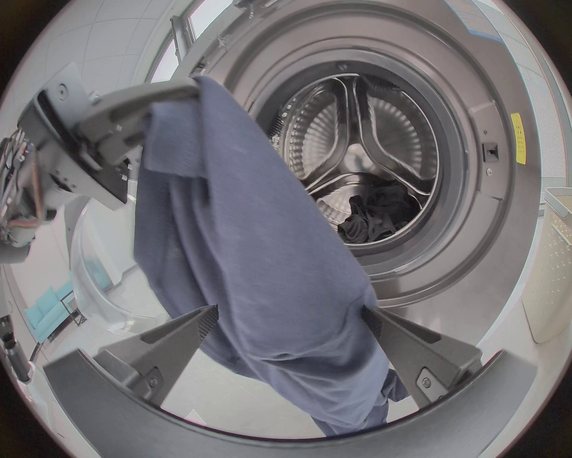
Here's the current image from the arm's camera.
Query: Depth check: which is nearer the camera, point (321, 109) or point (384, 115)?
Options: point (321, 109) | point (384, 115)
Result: point (384, 115)
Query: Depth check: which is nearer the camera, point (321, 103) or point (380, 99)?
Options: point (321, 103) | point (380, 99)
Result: point (380, 99)
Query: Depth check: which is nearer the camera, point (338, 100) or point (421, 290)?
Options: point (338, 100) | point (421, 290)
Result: point (421, 290)
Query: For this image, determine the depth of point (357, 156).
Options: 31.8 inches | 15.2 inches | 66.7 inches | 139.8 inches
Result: 15.2 inches
